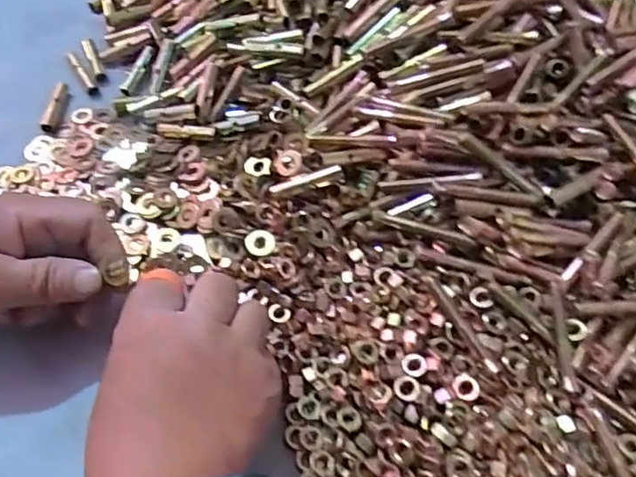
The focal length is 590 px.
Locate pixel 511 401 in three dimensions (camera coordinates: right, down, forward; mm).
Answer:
(96, 82, 310)

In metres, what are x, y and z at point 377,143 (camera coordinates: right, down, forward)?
(0.035, -0.058, 0.365)

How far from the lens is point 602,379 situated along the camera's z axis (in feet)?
1.062

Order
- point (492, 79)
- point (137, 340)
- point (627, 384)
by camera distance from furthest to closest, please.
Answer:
point (492, 79)
point (627, 384)
point (137, 340)

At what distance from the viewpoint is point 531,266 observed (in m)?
0.341

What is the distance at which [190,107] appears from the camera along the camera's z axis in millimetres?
393

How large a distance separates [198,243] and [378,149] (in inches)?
4.87

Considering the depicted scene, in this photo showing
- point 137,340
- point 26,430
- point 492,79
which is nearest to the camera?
point 137,340

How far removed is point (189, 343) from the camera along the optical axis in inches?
10.23

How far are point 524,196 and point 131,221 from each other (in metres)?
0.234

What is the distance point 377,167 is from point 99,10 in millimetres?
288

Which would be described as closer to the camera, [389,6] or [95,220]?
[95,220]

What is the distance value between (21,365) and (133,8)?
0.297 meters

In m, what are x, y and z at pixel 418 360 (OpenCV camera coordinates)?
(0.050, 0.062, 0.306)

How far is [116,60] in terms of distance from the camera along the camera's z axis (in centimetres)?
44.6

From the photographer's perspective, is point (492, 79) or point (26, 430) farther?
point (492, 79)

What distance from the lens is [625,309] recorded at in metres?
0.338

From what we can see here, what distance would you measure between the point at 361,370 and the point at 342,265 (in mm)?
67

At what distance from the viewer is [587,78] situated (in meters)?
0.366

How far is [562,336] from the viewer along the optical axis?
13.07 inches

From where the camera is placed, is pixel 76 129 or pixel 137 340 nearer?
pixel 137 340

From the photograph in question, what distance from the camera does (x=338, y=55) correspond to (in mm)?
403

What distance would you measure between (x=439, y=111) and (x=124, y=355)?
0.771 ft
